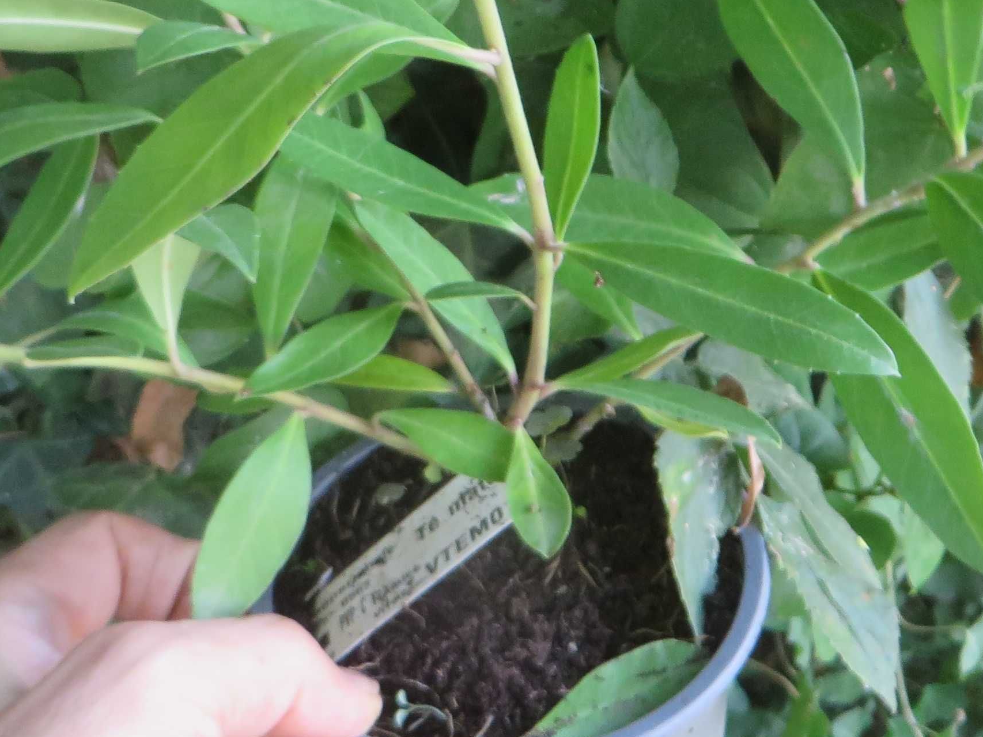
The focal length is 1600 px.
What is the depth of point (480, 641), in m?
0.38
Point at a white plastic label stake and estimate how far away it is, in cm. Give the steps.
Pixel: (410, 561)
Endpoints: (318, 637), (505, 485)
Apparent size = sqrt((505 - 318)**2 + (637 - 485)**2) = 241 px
Actual size ~ 5.3 cm
Depth = focal length * actual size / apparent size = 1600 * 5.3 / 241 = 35.2 cm
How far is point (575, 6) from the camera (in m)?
0.37
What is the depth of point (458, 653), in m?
0.38
